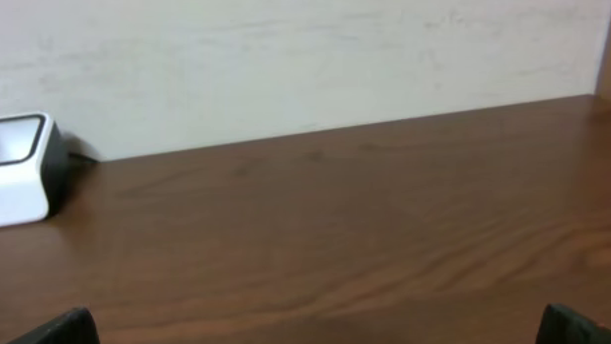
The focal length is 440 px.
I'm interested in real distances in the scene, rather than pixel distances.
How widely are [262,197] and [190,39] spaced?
0.697 ft

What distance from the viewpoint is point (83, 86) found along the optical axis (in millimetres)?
529

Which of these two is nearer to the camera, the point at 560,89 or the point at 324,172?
the point at 324,172

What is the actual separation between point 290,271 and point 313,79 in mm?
291

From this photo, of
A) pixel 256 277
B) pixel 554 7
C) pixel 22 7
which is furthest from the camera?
pixel 554 7

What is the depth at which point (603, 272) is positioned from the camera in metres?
0.318

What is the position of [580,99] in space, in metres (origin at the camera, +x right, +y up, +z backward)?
(0.394, 0.103, -0.614)

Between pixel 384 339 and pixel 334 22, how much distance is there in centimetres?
38.5

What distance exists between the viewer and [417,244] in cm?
36.9

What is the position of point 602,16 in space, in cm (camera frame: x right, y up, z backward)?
(39.9, 20.9, -58.0)

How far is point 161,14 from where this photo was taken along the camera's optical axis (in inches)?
19.83

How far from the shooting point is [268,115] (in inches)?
22.76

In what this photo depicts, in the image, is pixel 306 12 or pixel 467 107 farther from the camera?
pixel 467 107

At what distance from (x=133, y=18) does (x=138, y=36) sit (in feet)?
0.069

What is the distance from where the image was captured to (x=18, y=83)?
0.518 m

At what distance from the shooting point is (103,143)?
1.858ft

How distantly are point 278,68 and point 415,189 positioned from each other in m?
0.232

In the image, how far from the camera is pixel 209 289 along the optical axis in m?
0.346

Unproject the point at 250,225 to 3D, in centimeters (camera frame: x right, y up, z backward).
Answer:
(-5.3, -5.2, -41.8)

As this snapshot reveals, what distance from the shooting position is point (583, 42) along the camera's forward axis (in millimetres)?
593

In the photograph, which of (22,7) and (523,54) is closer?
(22,7)

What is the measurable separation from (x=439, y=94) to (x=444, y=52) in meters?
0.056

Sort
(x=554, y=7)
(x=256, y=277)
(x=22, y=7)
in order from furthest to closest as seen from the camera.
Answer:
(x=554, y=7) > (x=22, y=7) > (x=256, y=277)
